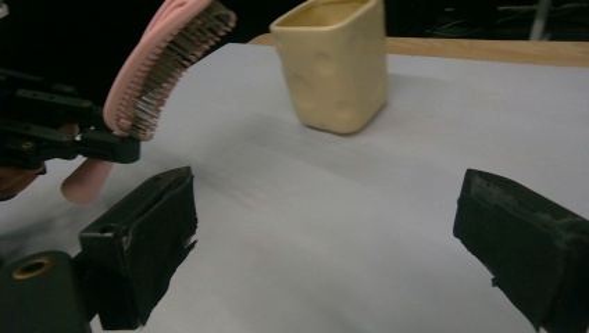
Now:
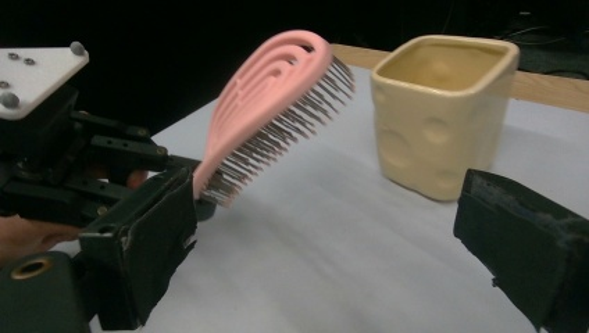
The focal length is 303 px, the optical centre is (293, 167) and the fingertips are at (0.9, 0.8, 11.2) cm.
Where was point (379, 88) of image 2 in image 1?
[277, 36]
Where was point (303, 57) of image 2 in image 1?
out of view
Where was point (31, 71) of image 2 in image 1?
out of view
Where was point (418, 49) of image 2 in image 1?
[314, 8]
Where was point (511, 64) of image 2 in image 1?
[376, 6]
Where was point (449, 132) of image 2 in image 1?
[333, 63]
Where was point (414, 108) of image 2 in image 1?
[304, 48]
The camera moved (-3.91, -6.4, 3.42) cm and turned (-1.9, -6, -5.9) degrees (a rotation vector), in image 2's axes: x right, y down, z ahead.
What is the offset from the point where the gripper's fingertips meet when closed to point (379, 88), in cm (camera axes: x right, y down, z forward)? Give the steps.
In image 1: (277, 36)
Lens distortion: small
Corrected for the turn = (277, 36) rotated by (1.9, 6, 5.9) degrees = (323, 24)
Shift in y = 24 - 88 = -64 px
Pixels from centre = 24 - 167 = -143 px
Depth = (focal length · move down - pixels from centre · move ahead) / shift = (303 · (-6.4) - (-143) · 3.42) / (-64) = (-1939.2 - (-489.06)) / (-64) = -1450.14 / (-64) = 22.7 cm
Right of the camera = (x - centre x) · depth / focal length = (379 - 293) · 22.7 / 303 = 6.4 cm
Down from the camera = (y - centre y) · depth / focal length = (88 - 167) · 22.7 / 303 = -5.9 cm
From the fingertips = (right, down, depth) - fingertips = (6.4, -5.9, 22.7) - (0.9, 0.8, 11.2) = (5.5, -6.7, 11.5) cm
If I closed now, would that point be between the fingertips? no
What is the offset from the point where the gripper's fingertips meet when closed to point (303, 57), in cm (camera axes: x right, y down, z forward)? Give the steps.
In image 1: out of view, so can't triangulate
Depth ≈ 13.1 cm
Right of the camera = (x - centre x) · depth / focal length = (303 - 293) · 13.1 / 303 = 0.4 cm
Down from the camera = (y - centre y) · depth / focal length = (57 - 167) · 13.1 / 303 = -4.8 cm
From the fingertips = (right, down, depth) - fingertips = (0.4, -4.8, 13.1) - (0.9, 0.8, 11.2) = (-0.5, -5.6, 1.9) cm
If I closed now, would that point be between the fingertips? no
